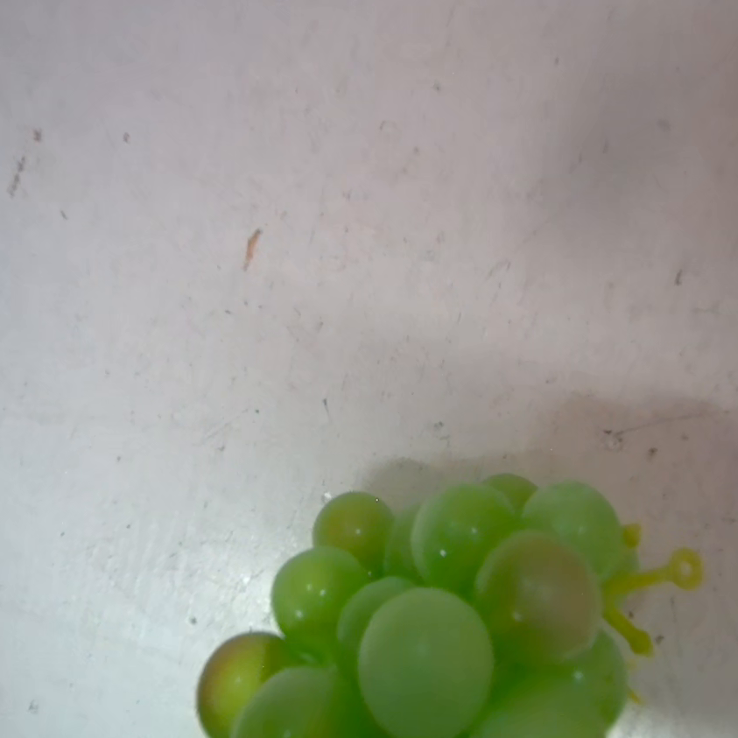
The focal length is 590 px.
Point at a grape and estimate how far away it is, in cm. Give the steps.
Position in the image: (417, 720)
Edges: (358, 664), (493, 670)
Apparent span = sqrt((493 - 358)^2 + (670 - 664)^2) = 135 px
Actual span: about 1.7 cm
Distance = focal length * actual span / apparent span = 590 * 1.7 / 135 = 7.4 cm
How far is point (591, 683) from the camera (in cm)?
8.5
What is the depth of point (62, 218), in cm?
15.2
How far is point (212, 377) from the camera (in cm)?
14.7
